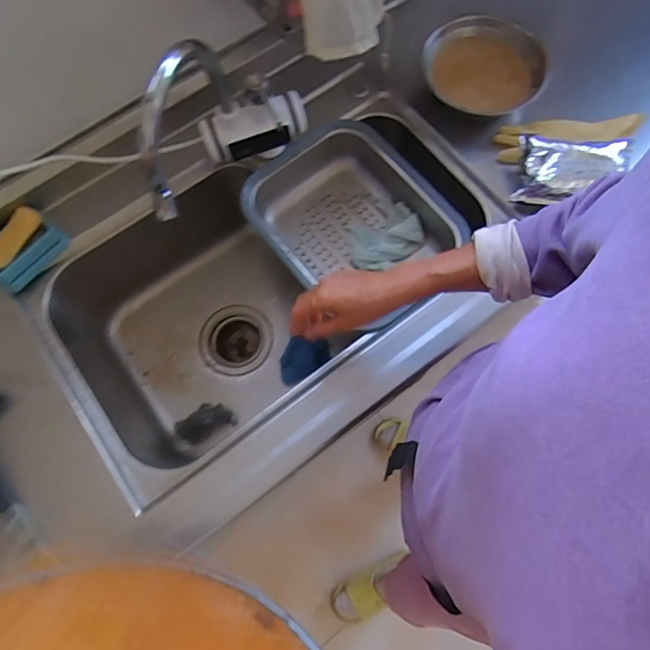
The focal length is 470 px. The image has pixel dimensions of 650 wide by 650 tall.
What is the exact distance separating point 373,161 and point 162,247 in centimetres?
43.0

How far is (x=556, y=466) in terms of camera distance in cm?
23.9

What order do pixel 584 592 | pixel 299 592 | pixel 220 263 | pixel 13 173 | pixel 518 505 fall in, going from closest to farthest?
pixel 584 592
pixel 518 505
pixel 13 173
pixel 220 263
pixel 299 592

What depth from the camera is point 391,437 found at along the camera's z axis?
1.355 metres

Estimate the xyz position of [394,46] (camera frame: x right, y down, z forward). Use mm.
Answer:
(123, -496, 828)

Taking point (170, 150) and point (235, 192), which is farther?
point (235, 192)

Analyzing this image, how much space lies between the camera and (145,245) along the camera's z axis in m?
0.892

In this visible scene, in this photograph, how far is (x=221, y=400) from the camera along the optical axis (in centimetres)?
85.8

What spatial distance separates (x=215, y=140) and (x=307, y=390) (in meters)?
0.404

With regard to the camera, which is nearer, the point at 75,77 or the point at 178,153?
the point at 178,153

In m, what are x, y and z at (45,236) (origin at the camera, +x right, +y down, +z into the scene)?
(-0.429, -0.136, 0.713)

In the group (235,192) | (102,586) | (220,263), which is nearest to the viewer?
(102,586)

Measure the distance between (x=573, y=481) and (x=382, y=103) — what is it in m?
0.744

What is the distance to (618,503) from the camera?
0.211 metres

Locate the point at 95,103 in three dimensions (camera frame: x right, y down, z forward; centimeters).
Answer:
(-45.4, -43.7, 92.0)

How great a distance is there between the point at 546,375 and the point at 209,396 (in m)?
0.702

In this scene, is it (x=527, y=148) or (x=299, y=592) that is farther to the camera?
(x=299, y=592)

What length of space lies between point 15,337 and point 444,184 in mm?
723

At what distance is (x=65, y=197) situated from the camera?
2.420 ft

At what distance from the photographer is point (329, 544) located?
4.178 feet

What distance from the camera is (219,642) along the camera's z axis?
16.46 inches

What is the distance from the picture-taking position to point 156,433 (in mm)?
808

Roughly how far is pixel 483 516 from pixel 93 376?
63.4cm
